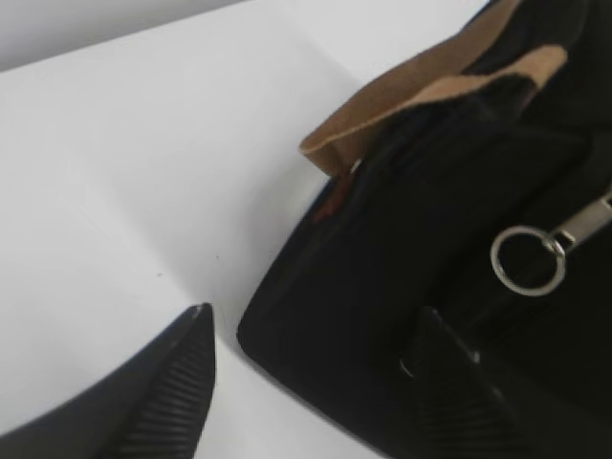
- If I'm looking through this camera, how far away is the surface at <263, 397>?
Options: 20.7 centimetres | 43.4 centimetres
- 20.7 centimetres
- Which of the two, the surface at <94, 171> or the surface at <18, 291>, is further from the camera?
Options: the surface at <18, 291> | the surface at <94, 171>
- the surface at <94, 171>
- Looking at this photo, what's the depth of the surface at <310, 373>?
Options: 21.4 centimetres | 41.1 centimetres
- 21.4 centimetres
- Depth to the surface at <72, 378>, please.
Options: 30.8 centimetres | 18.5 centimetres
- 18.5 centimetres
